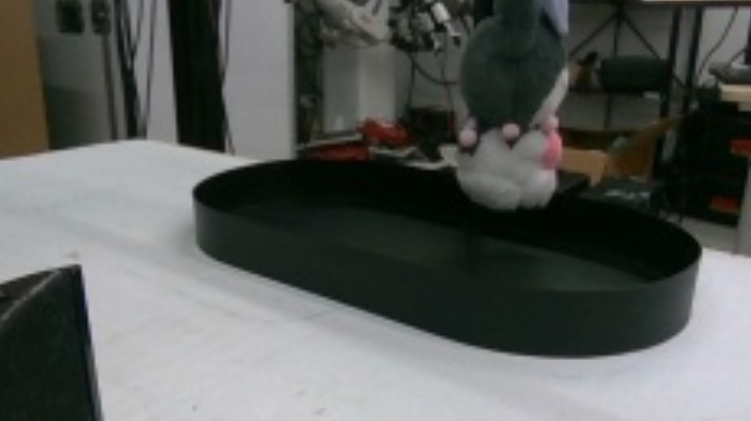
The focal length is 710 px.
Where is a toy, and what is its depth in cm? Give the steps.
Pixel: (511, 57)
Edges: (465, 56), (566, 61)
Apparent size = √((566 − 465)² + (61 − 56)²) = 101 px
Physical size ≈ 5.0 cm
Depth = focal length × physical size ÷ apparent size = 710 × 5.0 ÷ 101 = 35.1 cm
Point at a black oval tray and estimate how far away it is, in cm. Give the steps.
Pixel: (537, 265)
Edges: (194, 210), (692, 300)
Apparent size = √((692 − 194)² + (300 − 210)²) = 506 px
Physical size ≈ 25.6 cm
Depth = focal length × physical size ÷ apparent size = 710 × 25.6 ÷ 506 = 35.9 cm
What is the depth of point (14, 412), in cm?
7.2
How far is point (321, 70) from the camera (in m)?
3.22
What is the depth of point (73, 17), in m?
2.15
